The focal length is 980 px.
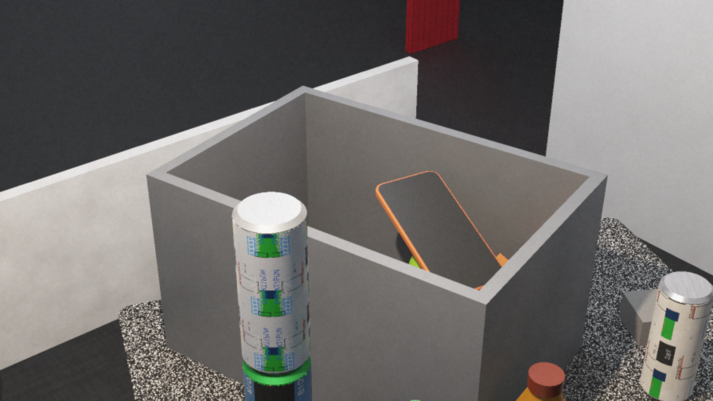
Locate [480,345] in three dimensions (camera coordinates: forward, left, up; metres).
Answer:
(0.821, -0.103, -0.121)

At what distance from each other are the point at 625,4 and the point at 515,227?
1.599ft

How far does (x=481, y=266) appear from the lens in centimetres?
98.4

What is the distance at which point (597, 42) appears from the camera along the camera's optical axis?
144.0 cm

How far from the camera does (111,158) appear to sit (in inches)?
49.43

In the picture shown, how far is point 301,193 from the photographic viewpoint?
3.964 ft

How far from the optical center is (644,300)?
1.114 m

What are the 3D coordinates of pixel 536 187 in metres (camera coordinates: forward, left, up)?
(1.021, -0.187, 0.014)

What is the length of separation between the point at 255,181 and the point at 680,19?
0.624m

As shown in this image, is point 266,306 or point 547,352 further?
point 547,352

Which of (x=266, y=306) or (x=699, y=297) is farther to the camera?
(x=699, y=297)

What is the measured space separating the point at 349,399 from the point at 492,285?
21.4 centimetres

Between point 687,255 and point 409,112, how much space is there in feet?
1.557

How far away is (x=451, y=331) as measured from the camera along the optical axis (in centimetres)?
83.3

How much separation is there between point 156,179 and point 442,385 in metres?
0.347

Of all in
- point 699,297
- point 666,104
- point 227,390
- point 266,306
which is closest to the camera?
point 266,306

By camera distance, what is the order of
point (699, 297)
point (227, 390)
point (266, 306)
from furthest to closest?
1. point (227, 390)
2. point (699, 297)
3. point (266, 306)

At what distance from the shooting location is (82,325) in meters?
1.317

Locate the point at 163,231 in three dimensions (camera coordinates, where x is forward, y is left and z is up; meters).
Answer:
(1.005, 0.197, -0.032)

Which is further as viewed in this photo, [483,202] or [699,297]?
[483,202]

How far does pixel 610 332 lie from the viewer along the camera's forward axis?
1119 mm

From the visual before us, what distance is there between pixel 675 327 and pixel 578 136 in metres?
0.604

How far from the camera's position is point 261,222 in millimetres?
682
